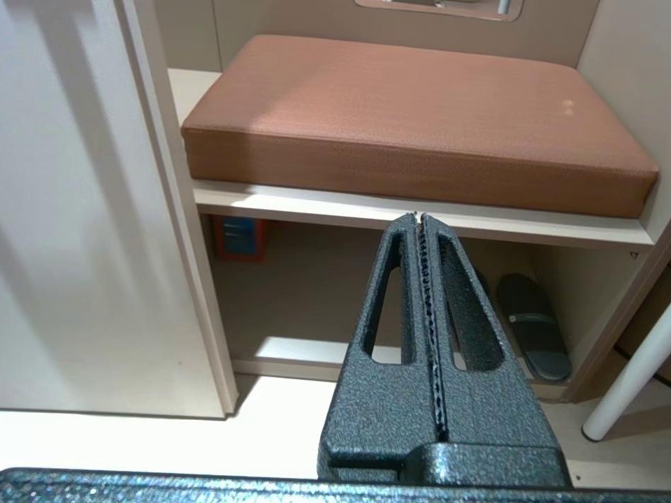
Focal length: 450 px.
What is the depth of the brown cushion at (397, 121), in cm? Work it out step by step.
Real span ≈ 66.1 cm
Endpoints: (198, 103), (638, 143)
Span in pixels = √((638 - 198)² + (143 - 103)²) = 442 px
Distance = focal length · real span / span in pixels = 450 · 66.1 / 442 = 67.3 cm
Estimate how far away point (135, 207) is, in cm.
52.9
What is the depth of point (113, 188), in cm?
51.2
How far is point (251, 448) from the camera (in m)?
0.795
